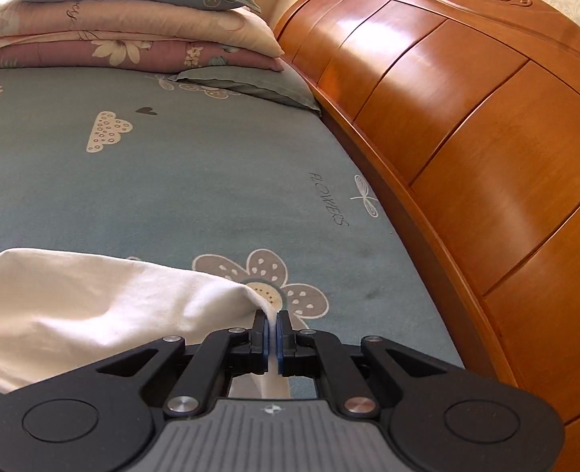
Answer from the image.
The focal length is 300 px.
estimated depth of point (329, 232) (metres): 0.453
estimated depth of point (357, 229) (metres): 0.490
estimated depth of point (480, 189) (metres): 0.420
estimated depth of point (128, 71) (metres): 0.589
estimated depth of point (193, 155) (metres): 0.447
